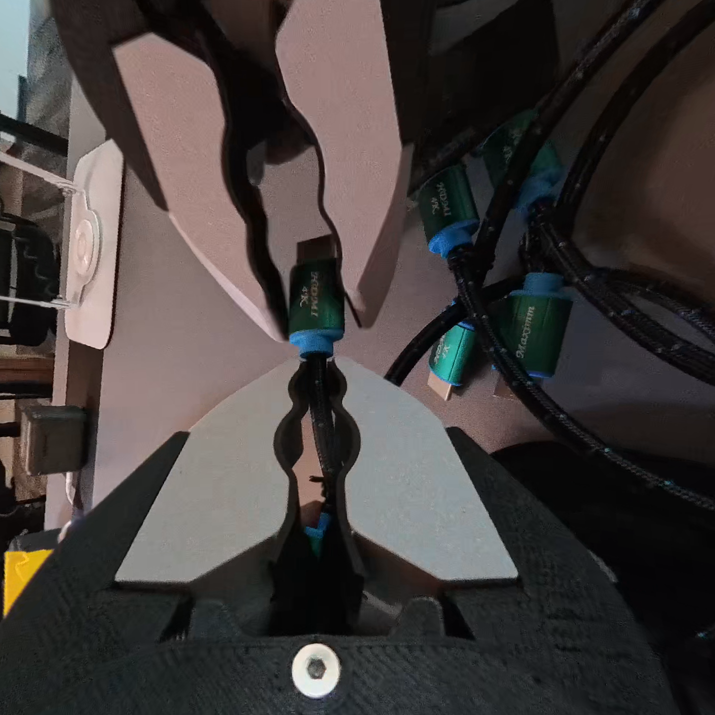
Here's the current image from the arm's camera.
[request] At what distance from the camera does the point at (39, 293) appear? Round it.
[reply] 147 centimeters
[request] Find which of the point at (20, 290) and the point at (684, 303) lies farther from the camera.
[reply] the point at (20, 290)
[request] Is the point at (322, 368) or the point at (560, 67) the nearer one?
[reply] the point at (322, 368)
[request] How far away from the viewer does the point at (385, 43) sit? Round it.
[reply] 10 centimeters
